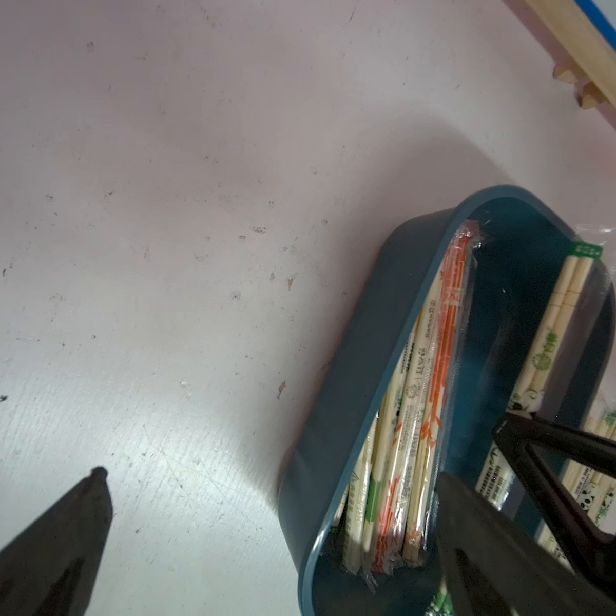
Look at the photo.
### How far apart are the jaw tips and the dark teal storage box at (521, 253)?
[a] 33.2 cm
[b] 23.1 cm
[b] 23.1 cm

